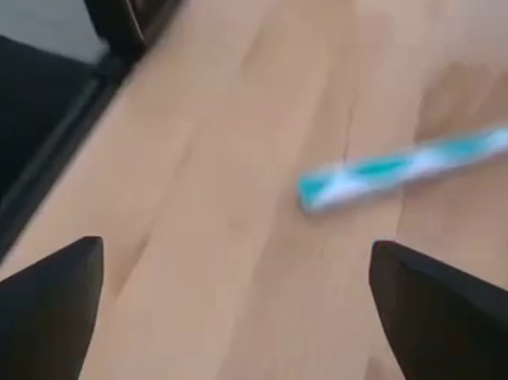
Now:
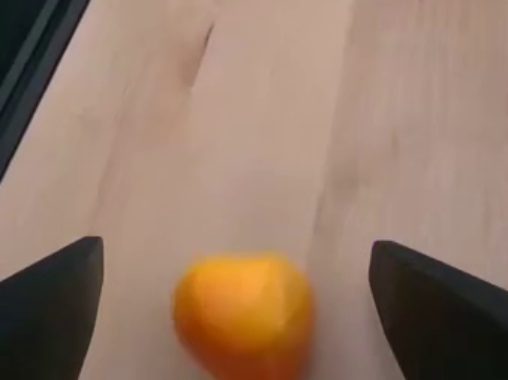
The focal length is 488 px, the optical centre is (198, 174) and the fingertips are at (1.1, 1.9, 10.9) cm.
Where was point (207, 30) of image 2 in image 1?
[146, 237]
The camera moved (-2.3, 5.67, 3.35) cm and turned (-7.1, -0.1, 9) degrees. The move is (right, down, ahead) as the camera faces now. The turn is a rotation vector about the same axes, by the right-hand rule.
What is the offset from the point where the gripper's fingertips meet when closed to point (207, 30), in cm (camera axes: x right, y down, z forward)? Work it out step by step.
Match in image 1: (146, 237)
Lens distortion: small
With the camera's turn undone = (146, 237) rotated by (7.1, 0.1, -9) degrees = (153, 184)
Disparity in y = 184 - 30 = 154 px
Pixels from centre = 184 - 174 = 10 px
Depth = (focal length * move down - pixels from centre * move ahead) / disparity = (488 * 5.67 - 10 * 3.35) / 154 = (2766.96 - 33.5) / 154 = 2733.46 / 154 = 17.7 cm
Right of the camera = (x - centre x) * depth / focal length = (207 - 198) * 17.7 / 488 = 0.3 cm
Down from the camera = (y - centre y) * depth / focal length = (30 - 174) * 17.7 / 488 = -5.2 cm
Offset = (right, down, depth) - fingertips = (0.3, -5.2, 17.7) - (1.1, 1.9, 10.9) = (-0.8, -7.1, 6.8) cm
Is that point where the fingertips would close? no
